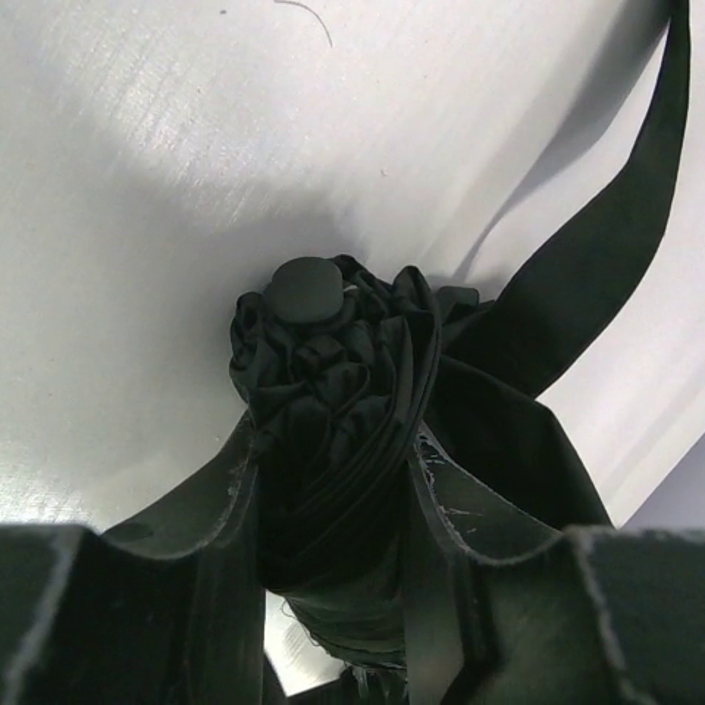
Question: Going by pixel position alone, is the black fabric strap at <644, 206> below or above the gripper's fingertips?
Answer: above

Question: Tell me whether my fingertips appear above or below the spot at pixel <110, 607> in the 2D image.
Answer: above

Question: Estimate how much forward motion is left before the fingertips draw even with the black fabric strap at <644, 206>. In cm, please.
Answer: 6.1 cm

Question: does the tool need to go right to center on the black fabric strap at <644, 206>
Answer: yes

